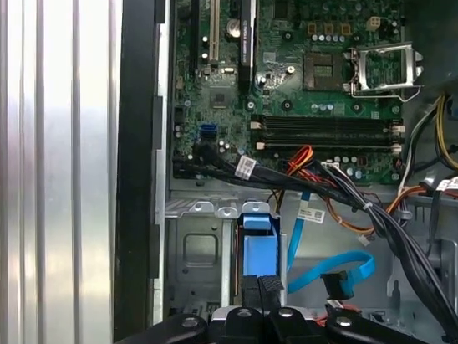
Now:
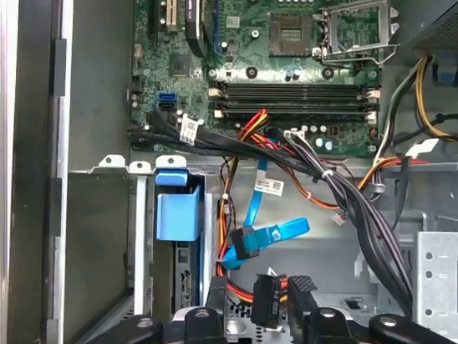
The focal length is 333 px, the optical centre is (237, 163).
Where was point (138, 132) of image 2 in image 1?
[189, 165]
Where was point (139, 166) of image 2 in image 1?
[227, 212]
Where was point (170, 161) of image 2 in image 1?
[255, 207]
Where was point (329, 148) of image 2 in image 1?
[359, 177]
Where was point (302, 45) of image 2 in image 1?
[334, 81]
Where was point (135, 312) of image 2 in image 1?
hidden
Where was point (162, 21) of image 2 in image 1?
[204, 55]
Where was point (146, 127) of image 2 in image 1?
[190, 157]
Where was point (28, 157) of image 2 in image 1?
[132, 207]
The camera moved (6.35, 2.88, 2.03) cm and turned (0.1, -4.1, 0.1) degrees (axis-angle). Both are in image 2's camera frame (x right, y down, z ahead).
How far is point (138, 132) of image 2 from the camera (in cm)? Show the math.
Same point in image 1: (189, 165)
Lens distortion: small
Corrected for the turn = (189, 165) rotated by (-0.1, 4.1, -0.1) degrees = (213, 166)
Shift in x = 213 - 138 = 75 px
Pixels from centre = 213 - 237 = -24 px
Depth = (focal length × move right - pixels from centre × move ahead) / shift = (333 × 6.35 - (-24) × 2.03) / 75 = (2114.55 - (-48.72)) / 75 = 2163.27 / 75 = 28.8 cm
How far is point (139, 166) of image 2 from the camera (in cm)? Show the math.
Same point in image 1: (227, 212)
Lens distortion: small
Corrected for the turn = (227, 212) rotated by (-0.1, 4.1, -0.1) degrees = (251, 213)
Shift in x = 251 - 139 = 112 px
Pixels from centre = 251 - 237 = 14 px
Depth = (focal length × move right - pixels from centre × move ahead) / shift = (333 × 6.35 - 14 × 2.03) / 112 = (2114.55 - 28.42) / 112 = 2086.13 / 112 = 18.6 cm
